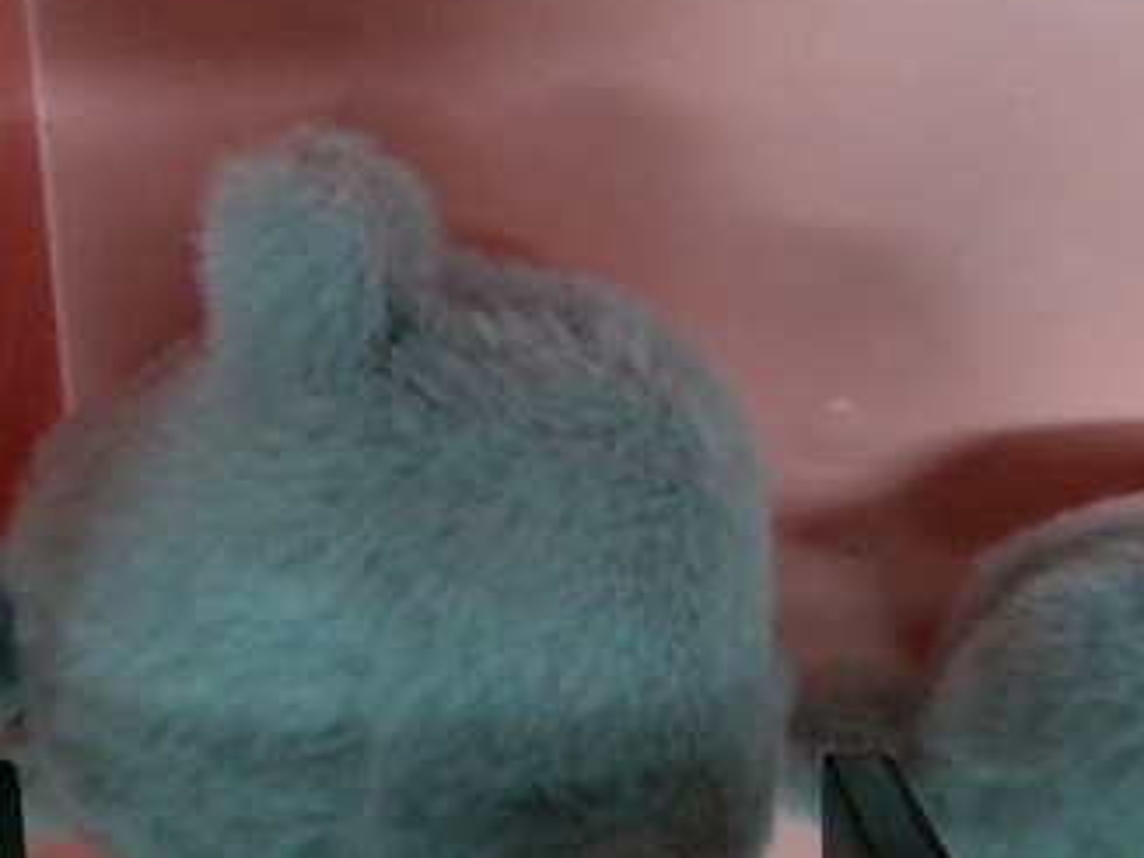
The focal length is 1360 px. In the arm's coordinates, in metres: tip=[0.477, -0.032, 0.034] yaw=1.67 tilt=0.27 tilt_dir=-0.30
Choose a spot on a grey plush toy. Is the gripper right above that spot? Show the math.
Grey plush toy: at (404, 604)
Where the gripper would land: (423, 782)
Offset right in the image ≈ 0.003 m
Offset up in the image ≈ 0.039 m
Image right, in the arm's axes = (cos(yaw), sin(yaw)) = (cos(1.67), sin(1.67)) = (-0.099, 0.995)
Image up, in the arm's axes = (-sin(yaw), cos(yaw)) = (-0.995, -0.099)
Move = offset right × image right + offset up × image up = 0.003 × (-0.099, 0.995) + 0.039 × (-0.995, -0.099) = (-0.039, -0.001) m
Target = tip + move = (0.477, -0.032) + (-0.039, -0.001) = (0.438, -0.033) m
Distance to move = √((-0.039)² + (-0.001)²) = 0.039 m
Lined up (within 0.02 m)? 0.039 ≥ 0.02, so no
